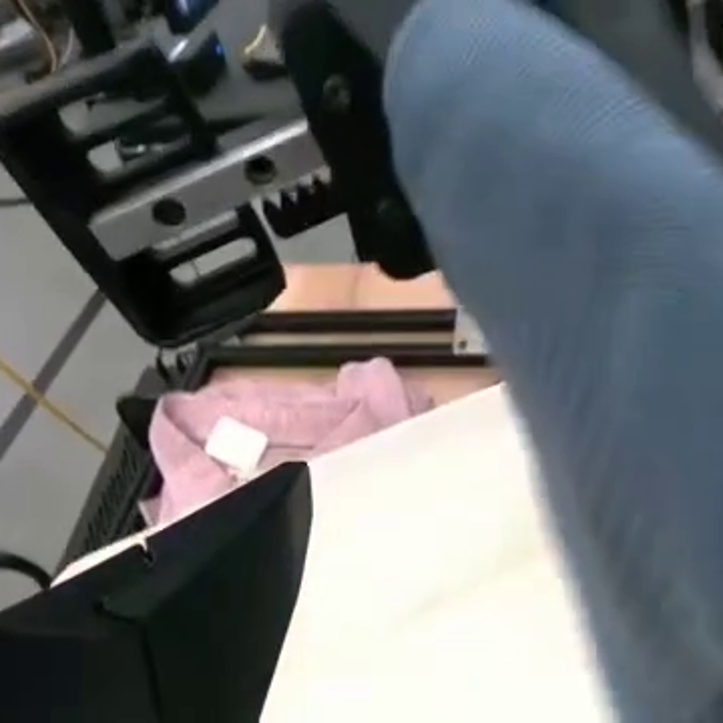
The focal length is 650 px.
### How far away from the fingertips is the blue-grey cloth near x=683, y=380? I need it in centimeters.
about 4.4 cm

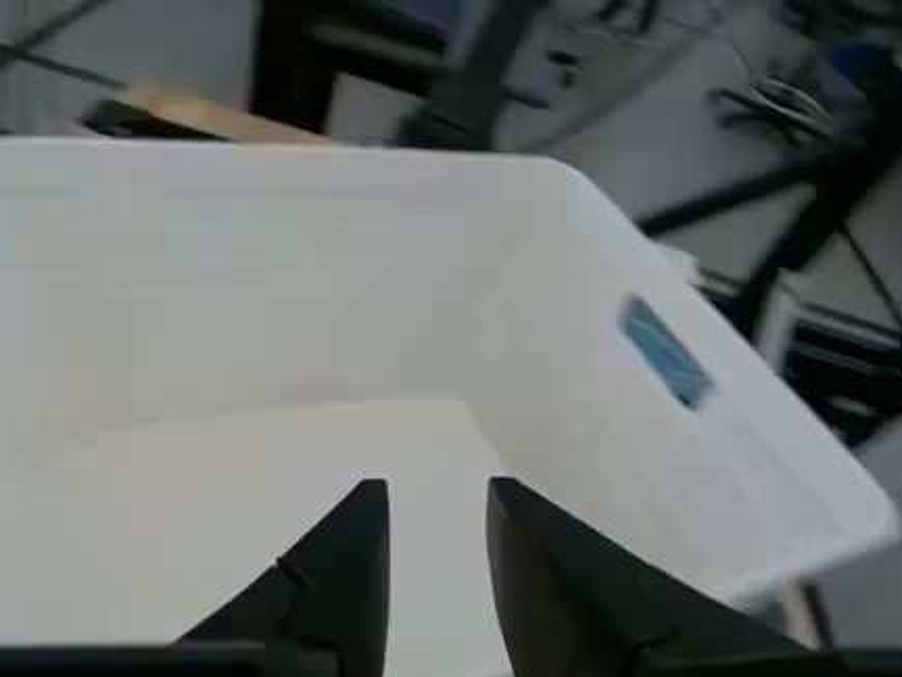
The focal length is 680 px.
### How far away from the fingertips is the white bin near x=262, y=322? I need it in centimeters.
about 35.6 cm

